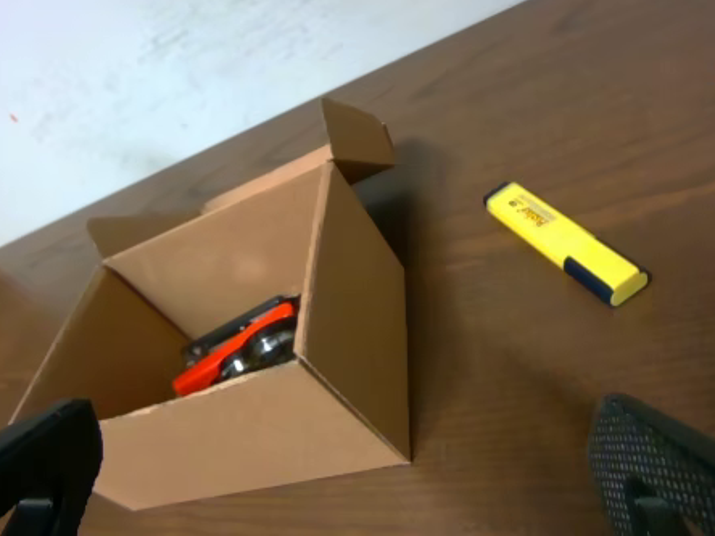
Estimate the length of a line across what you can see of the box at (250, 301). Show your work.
Real size ≈ 21.6 cm
Opposite edges: (58, 335), (402, 275)
Size in the image = sqrt((402 - 58)^2 + (335 - 275)^2) = 349 px
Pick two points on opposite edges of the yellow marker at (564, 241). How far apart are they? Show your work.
Real size ≈ 2.3 cm
Opposite edges: (552, 260), (576, 225)
Size in the image = sqrt((576 - 552)^2 + (260 - 225)^2) = 42 px
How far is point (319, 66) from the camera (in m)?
0.61
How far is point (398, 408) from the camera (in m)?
0.26
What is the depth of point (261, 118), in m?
0.68
